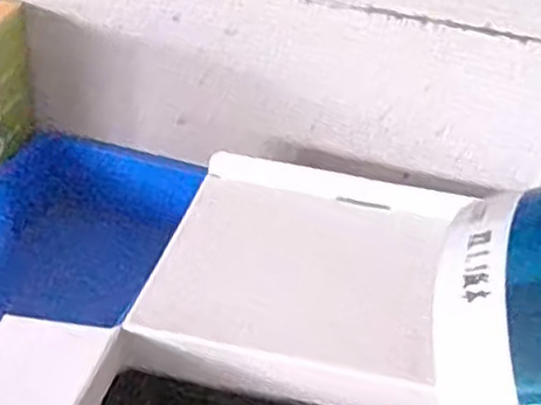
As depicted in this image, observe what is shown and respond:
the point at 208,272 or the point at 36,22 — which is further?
the point at 36,22

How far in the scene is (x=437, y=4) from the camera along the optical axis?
0.611 m

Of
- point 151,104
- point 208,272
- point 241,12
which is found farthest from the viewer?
point 151,104

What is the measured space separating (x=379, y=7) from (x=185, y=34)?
0.174 metres

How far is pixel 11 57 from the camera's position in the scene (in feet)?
2.336

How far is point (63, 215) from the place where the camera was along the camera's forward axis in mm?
751

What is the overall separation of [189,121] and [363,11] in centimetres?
19.5

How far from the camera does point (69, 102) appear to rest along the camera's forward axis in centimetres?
75.6

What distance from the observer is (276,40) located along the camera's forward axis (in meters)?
0.667

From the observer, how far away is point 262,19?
0.662 m

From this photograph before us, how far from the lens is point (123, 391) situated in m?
0.481

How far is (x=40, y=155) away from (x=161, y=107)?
12.1 centimetres

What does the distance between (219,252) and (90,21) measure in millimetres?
266

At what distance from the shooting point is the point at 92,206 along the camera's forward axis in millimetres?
768

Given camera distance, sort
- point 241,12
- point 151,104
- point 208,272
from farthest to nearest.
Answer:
point 151,104 → point 241,12 → point 208,272

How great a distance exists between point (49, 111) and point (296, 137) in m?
0.241

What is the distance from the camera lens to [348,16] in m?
0.638

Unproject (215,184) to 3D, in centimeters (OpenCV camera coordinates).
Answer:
(-4.6, -1.5, 66.3)

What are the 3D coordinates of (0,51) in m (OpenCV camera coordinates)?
(-0.234, -0.130, 0.687)

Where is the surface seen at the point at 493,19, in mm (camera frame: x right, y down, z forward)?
(167, -137, 603)

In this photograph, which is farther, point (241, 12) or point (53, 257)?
point (53, 257)

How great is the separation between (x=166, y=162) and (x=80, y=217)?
0.107 meters
